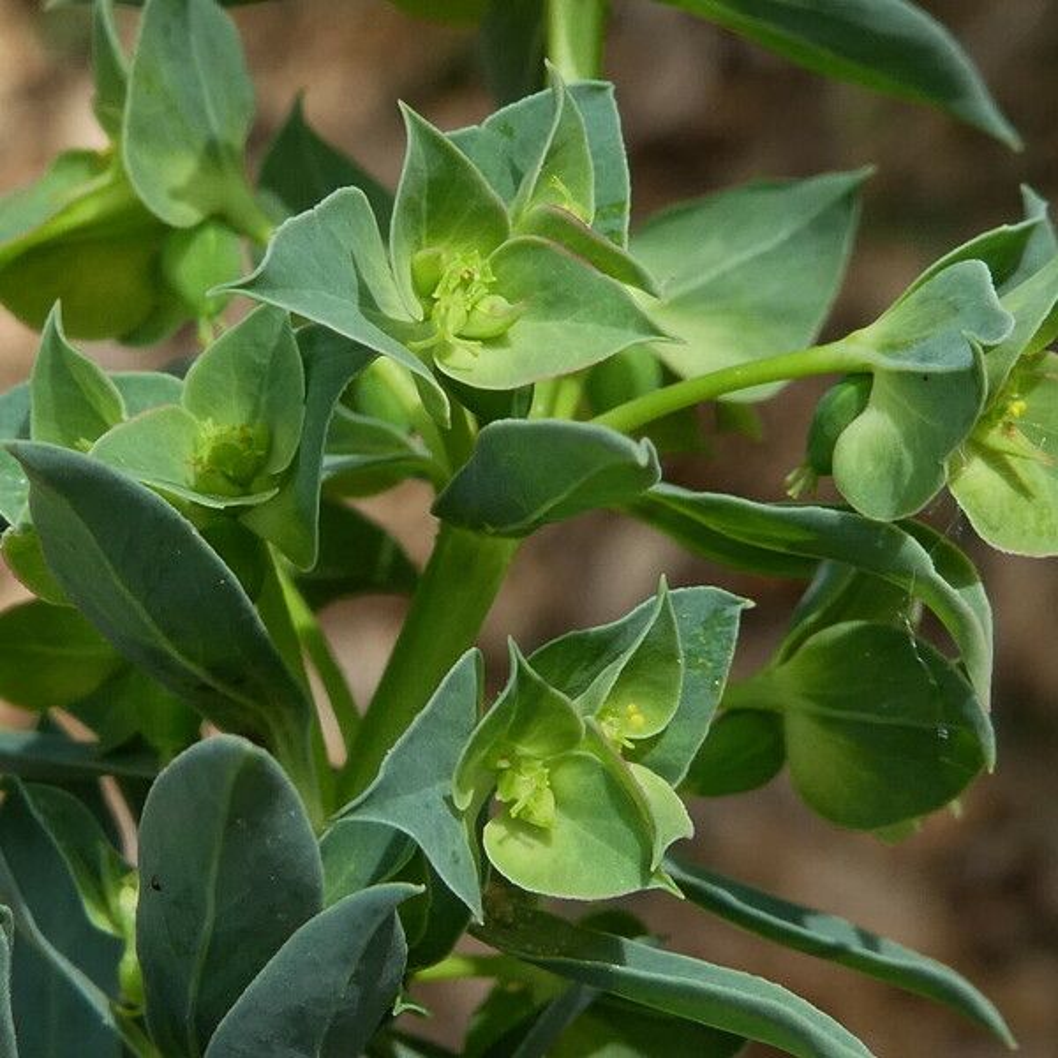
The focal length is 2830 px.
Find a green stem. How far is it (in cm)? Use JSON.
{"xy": [431, 640], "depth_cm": 15.3}
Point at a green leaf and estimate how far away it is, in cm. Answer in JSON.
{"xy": [834, 545], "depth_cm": 14.1}
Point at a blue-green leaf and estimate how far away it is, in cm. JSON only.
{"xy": [674, 984], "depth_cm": 13.6}
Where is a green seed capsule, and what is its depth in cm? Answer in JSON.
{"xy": [829, 431], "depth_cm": 14.5}
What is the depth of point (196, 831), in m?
0.133
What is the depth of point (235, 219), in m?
0.170
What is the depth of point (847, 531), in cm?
13.9
